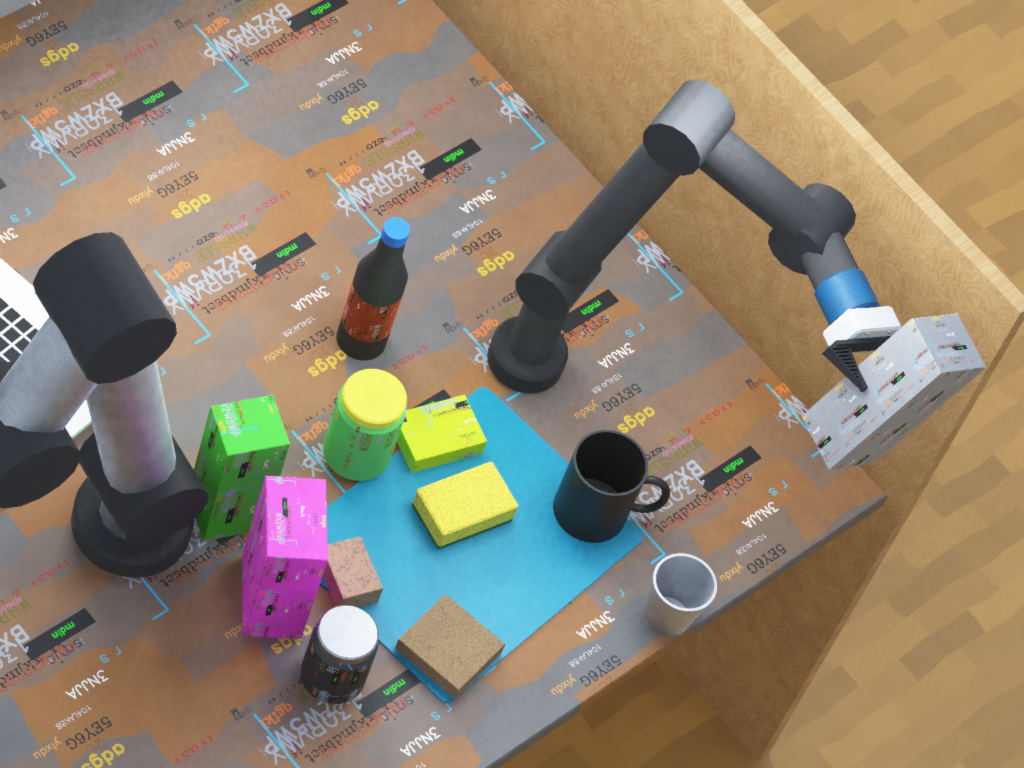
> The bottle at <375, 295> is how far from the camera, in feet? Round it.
14 feet
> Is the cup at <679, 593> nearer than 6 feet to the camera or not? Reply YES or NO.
NO
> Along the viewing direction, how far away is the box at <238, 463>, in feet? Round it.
13 feet
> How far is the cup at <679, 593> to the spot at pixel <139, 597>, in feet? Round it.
2 feet
